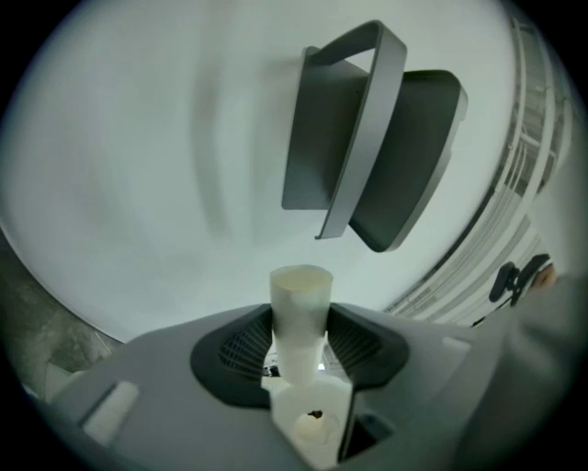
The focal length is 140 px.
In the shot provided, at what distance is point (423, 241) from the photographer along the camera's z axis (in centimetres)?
27.0

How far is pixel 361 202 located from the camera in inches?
5.34

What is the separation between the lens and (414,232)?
0.761ft

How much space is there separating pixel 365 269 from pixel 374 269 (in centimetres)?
3.4

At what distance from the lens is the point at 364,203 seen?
133mm

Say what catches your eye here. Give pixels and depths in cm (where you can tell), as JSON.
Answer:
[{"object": "holder", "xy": [367, 146]}, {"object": "empty pale cardboard core", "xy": [301, 309], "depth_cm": 9.1}]

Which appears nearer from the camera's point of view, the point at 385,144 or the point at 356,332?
the point at 356,332

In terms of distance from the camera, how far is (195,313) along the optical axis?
0.845 ft

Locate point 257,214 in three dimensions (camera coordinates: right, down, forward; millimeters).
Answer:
(-41, -23, 150)

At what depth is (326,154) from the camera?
0.416 ft

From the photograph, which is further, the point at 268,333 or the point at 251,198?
the point at 251,198

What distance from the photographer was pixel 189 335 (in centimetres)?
5.2

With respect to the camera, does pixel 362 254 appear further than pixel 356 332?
Yes

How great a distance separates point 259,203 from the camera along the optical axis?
14.2 cm

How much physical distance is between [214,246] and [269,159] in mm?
124

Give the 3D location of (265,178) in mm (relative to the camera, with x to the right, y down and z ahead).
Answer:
(-28, -55, 128)

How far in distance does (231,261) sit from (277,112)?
183 mm

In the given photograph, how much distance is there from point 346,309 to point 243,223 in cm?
13.3
